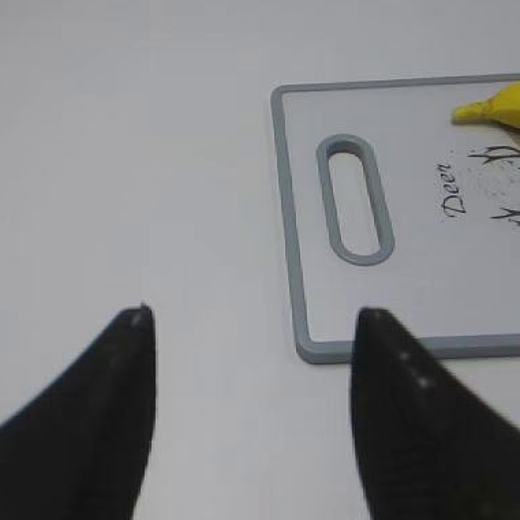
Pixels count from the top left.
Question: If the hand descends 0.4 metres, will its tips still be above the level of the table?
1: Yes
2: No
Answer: 2

